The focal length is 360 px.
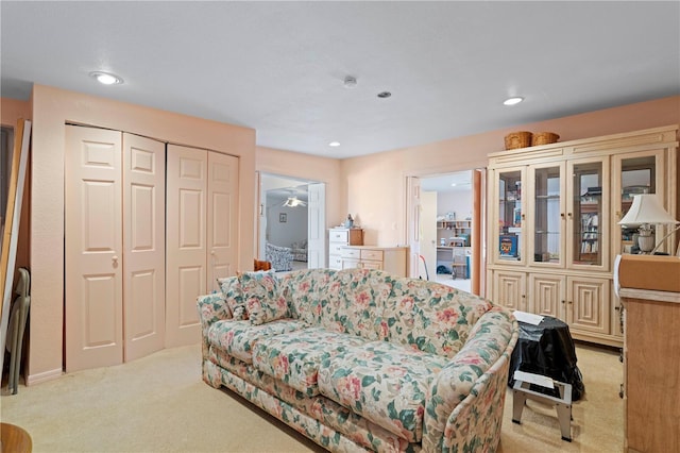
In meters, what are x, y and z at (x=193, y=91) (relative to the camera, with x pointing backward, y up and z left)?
(-3.00, 1.13, 1.23)

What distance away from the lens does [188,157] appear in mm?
3652

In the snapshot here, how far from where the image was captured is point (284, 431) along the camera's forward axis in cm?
214

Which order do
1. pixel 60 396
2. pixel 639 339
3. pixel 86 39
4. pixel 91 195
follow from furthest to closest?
pixel 91 195, pixel 60 396, pixel 86 39, pixel 639 339

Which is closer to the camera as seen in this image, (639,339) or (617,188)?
(639,339)

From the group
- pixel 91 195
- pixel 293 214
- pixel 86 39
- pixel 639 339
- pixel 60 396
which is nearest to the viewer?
pixel 639 339

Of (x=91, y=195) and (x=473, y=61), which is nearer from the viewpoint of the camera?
(x=473, y=61)

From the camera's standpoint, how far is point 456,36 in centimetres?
214

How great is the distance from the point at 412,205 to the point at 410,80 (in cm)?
265

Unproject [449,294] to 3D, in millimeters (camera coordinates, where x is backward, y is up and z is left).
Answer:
(-2205, -416, -677)

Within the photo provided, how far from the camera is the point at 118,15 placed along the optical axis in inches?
75.4

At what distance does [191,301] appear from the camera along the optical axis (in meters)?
3.73

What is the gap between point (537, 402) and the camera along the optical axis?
246cm

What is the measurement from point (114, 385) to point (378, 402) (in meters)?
2.25

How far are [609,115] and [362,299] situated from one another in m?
3.08

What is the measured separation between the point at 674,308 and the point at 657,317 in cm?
7

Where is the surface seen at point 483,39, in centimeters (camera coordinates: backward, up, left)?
(-218, 113, -88)

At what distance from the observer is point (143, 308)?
11.0 feet

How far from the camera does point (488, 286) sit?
4070 mm

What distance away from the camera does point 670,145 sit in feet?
9.80

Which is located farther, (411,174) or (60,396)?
(411,174)

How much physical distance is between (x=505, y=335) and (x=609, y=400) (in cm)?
144

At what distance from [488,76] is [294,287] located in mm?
2237
